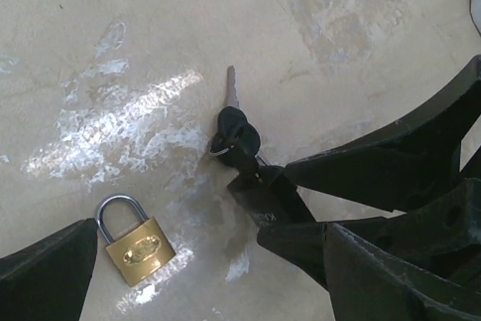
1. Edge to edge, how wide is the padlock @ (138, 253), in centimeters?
approx. 3.5 cm
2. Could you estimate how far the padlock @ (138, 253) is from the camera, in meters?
approx. 0.249 m
